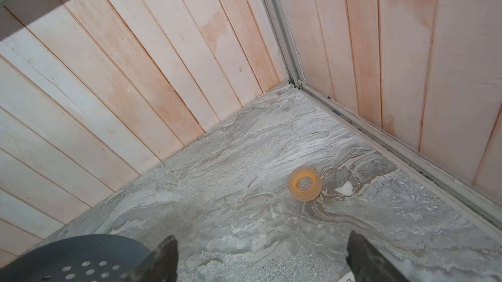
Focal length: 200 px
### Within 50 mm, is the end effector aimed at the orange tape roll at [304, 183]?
no

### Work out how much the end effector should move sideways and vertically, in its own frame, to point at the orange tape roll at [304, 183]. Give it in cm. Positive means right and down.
[5.7, 11.2]

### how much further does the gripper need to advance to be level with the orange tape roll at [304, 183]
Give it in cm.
17.6

